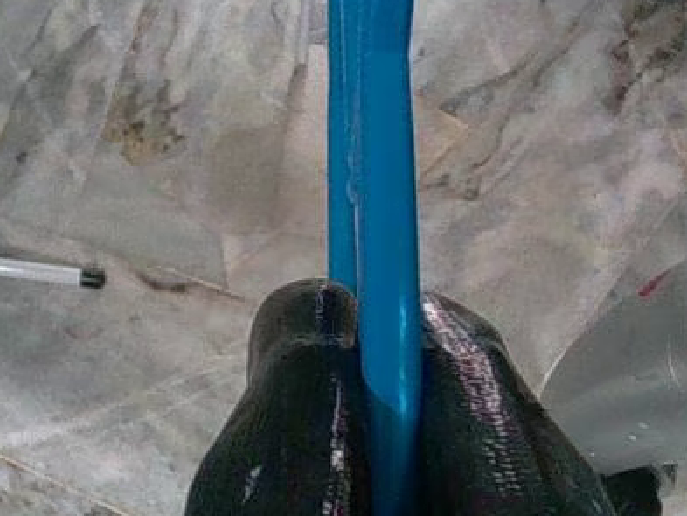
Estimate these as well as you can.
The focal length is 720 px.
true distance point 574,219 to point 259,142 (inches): 18.2
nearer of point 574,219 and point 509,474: point 509,474
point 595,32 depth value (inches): 46.3
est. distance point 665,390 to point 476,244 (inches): 24.9
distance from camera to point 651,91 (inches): 43.1
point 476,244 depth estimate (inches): 37.5
